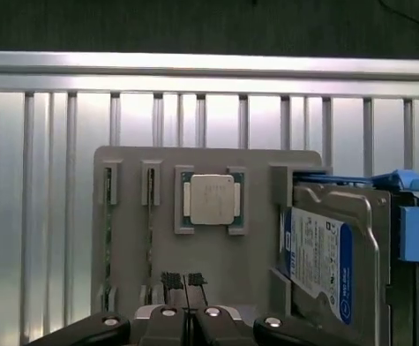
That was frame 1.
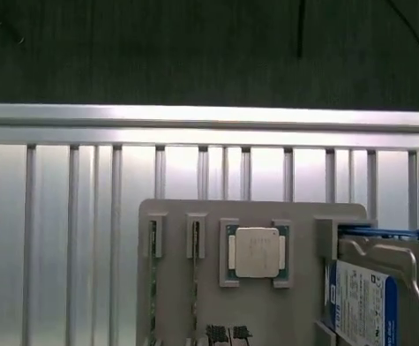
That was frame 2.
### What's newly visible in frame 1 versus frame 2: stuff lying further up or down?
down

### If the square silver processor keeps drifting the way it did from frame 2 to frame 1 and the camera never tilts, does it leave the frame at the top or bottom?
top

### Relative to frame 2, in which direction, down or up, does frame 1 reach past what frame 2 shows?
down

